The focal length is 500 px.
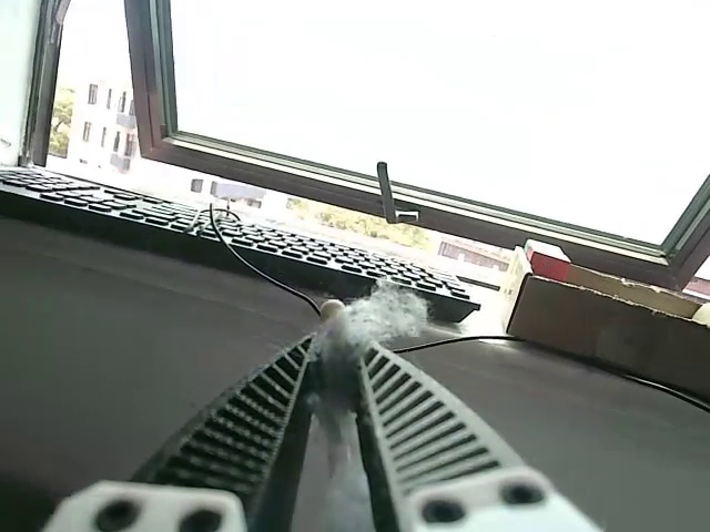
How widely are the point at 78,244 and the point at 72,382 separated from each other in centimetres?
13.6

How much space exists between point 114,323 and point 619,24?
68.3 centimetres

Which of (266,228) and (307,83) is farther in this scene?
(307,83)

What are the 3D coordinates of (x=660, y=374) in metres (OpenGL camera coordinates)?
(0.235, -0.083, -0.385)

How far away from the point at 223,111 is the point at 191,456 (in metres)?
0.753

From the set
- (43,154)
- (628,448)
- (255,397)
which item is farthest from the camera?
(43,154)

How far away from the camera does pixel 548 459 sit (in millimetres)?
419

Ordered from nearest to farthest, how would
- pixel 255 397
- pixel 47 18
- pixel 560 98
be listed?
pixel 255 397, pixel 47 18, pixel 560 98

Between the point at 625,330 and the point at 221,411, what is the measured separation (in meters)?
0.361

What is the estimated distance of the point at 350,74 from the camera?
716mm

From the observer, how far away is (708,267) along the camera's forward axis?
79.7 centimetres

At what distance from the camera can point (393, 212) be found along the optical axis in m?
0.770

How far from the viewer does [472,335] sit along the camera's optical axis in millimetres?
391

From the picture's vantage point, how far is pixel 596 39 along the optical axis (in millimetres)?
651

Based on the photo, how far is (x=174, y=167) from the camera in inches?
32.60

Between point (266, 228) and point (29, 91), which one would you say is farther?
point (29, 91)

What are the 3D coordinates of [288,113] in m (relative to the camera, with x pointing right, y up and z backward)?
(-0.099, 0.230, -0.758)

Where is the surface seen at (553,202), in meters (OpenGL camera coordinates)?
(0.310, 0.099, -0.785)

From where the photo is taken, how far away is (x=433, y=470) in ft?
0.280

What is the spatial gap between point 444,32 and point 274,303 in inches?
18.39

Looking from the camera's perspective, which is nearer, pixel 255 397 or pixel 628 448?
pixel 255 397

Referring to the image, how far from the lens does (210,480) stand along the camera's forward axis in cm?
8.3

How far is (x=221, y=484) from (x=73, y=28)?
691mm
